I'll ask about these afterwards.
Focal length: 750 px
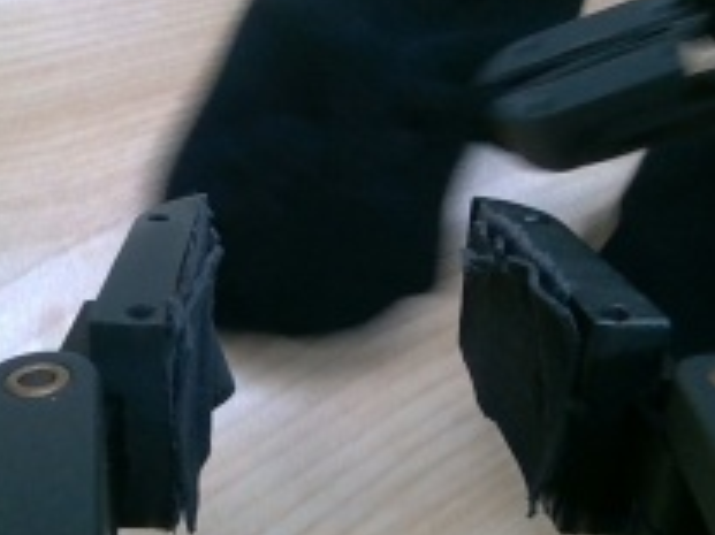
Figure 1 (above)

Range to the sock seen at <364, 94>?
It's 18.9 cm away.
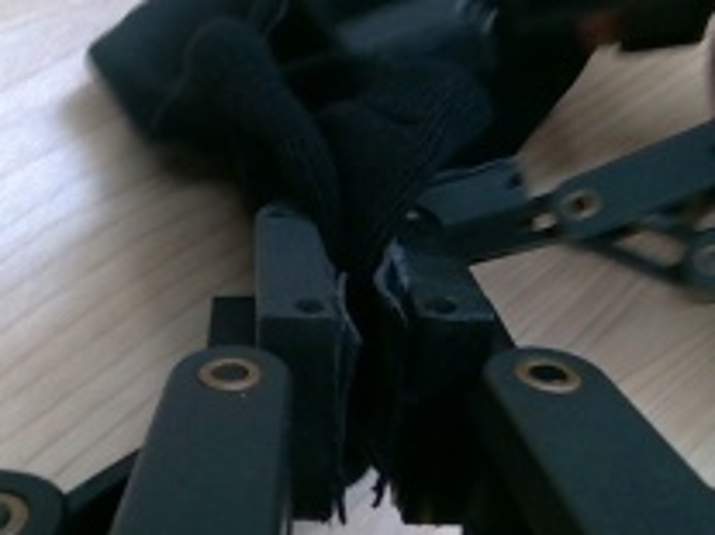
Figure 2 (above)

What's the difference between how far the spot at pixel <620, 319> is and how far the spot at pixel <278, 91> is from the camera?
My estimate is 10.8 cm.
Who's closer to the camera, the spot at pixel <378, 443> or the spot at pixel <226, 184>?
The spot at pixel <378, 443> is in front.
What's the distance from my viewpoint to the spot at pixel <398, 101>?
About 11.0 cm from the camera.
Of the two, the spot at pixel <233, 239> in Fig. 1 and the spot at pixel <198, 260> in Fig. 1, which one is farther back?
The spot at pixel <233, 239> in Fig. 1, by depth.
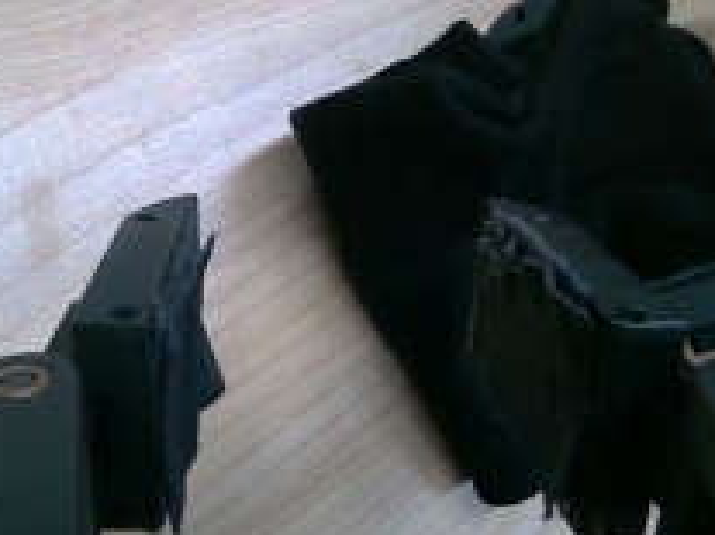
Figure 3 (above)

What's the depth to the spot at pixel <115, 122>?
About 13.9 cm from the camera.
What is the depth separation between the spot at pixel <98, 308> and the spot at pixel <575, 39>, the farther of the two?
The spot at pixel <575, 39> sits 6.2 cm further back.
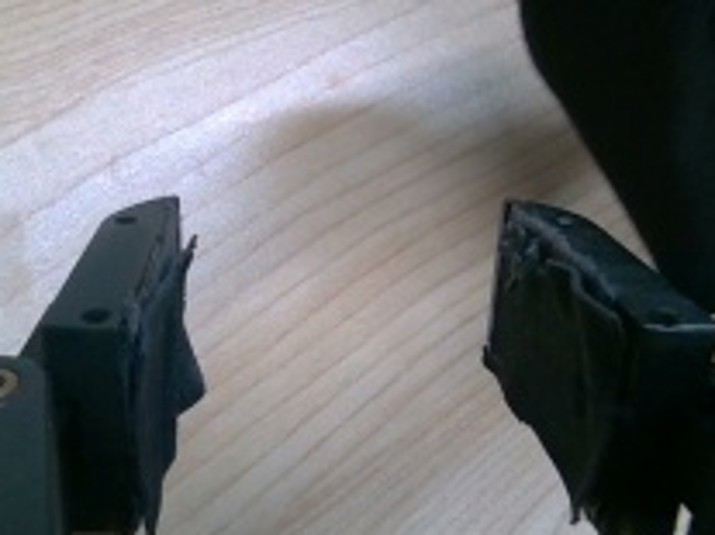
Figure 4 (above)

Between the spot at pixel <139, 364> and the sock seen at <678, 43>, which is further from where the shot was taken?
The sock seen at <678, 43> lies farther out.
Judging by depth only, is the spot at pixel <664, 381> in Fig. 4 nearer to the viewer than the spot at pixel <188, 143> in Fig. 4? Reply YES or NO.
YES
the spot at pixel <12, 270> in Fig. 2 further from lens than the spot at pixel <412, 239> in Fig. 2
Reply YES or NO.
YES
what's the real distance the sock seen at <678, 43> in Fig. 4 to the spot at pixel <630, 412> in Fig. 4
Somewhere around 6.9 cm.
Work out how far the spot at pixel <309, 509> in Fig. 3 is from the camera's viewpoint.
Depth: 14.2 cm.
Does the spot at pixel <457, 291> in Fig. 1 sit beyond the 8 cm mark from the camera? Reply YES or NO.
YES
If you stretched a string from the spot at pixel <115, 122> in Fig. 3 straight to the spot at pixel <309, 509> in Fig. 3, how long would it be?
The distance is about 8.2 cm.
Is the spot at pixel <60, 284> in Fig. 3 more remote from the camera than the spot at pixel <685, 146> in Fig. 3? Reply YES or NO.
NO
